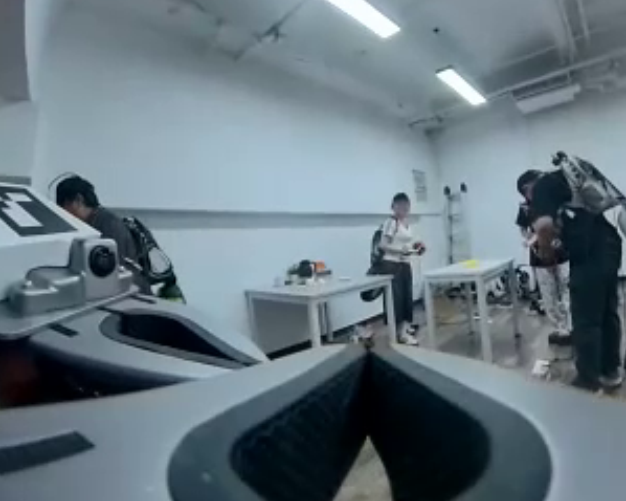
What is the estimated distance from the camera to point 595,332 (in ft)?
4.558

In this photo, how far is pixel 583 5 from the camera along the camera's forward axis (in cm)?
211.8

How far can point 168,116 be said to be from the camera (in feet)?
8.412

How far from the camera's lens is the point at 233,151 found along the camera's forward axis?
2.993 m

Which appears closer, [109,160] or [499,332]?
[109,160]

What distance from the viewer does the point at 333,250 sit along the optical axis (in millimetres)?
3889

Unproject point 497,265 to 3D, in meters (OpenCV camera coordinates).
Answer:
(1.635, 0.179, 2.554)

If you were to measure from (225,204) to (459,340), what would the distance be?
271.1 centimetres

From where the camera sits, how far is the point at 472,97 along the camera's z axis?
11.167ft

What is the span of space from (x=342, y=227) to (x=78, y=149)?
290.4 centimetres

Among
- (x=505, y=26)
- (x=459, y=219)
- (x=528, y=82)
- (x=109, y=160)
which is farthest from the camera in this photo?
(x=459, y=219)

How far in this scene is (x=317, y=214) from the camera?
3.724 metres

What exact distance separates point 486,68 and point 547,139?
1.493 meters

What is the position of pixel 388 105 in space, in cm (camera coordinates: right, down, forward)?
(112.5, -220.4, 438.3)

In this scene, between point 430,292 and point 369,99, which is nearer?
point 430,292

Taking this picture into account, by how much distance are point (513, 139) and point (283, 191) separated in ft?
12.414

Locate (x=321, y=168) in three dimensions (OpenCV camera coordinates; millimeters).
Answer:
(89, -980, 3722)

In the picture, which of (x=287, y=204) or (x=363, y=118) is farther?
(x=363, y=118)

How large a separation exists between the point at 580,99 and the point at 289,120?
13.944ft

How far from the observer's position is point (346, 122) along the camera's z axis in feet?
13.011

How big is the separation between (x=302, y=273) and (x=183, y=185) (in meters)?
1.438

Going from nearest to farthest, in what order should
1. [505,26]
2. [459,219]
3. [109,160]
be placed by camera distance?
[109,160]
[505,26]
[459,219]

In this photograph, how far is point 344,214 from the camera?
401.2 cm
